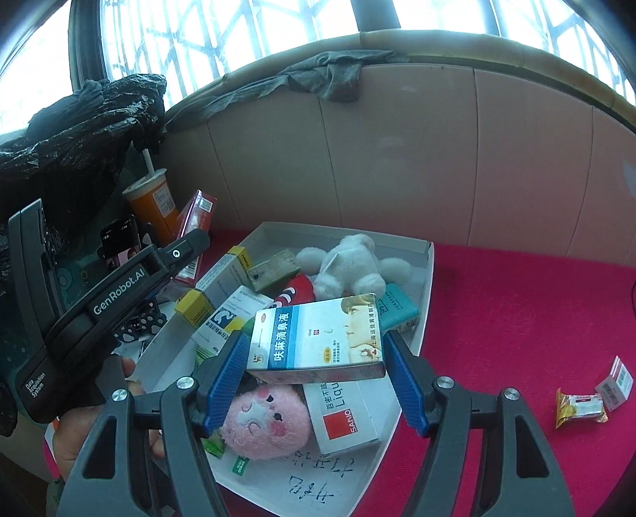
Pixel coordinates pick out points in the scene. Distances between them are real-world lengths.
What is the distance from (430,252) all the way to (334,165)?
6.69 inches

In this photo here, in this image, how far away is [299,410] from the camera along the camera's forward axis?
0.519ft

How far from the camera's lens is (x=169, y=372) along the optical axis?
0.772 ft

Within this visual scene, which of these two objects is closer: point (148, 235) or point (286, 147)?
point (148, 235)

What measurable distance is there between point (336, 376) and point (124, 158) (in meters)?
0.436

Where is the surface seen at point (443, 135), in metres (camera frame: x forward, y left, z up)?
(0.231, -0.154, 0.160)

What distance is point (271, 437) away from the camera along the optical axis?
14.1 cm

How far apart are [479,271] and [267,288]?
0.866 feet

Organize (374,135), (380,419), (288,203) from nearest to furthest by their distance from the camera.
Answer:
(380,419) → (374,135) → (288,203)

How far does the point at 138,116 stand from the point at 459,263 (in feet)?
1.678

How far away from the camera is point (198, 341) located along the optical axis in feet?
0.660

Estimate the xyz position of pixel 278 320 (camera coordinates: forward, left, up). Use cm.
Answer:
(12.2, 1.8, -2.6)

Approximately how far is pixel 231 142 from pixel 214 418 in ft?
1.249

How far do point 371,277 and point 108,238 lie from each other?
35.1 centimetres

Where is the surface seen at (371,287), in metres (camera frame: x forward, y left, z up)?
(0.202, -0.048, -0.015)

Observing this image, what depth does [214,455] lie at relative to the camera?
16.0 cm

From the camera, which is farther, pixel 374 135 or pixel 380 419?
pixel 374 135

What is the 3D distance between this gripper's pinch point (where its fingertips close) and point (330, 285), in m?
0.082

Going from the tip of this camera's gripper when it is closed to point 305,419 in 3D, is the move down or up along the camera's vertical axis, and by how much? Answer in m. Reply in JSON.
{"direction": "down", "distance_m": 0.073}

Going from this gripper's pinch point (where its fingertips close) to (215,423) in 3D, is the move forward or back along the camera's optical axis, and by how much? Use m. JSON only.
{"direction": "back", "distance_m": 0.065}

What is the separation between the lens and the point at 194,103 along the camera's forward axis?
0.970 feet

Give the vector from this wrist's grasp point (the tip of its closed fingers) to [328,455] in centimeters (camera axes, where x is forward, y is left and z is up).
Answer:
(0.4, -0.9, -9.2)

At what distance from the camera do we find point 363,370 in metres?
0.096

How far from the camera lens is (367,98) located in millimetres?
236

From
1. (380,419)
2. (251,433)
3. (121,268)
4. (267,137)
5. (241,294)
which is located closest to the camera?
(121,268)

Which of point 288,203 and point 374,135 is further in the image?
point 288,203

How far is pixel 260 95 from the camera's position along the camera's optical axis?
10.52 inches
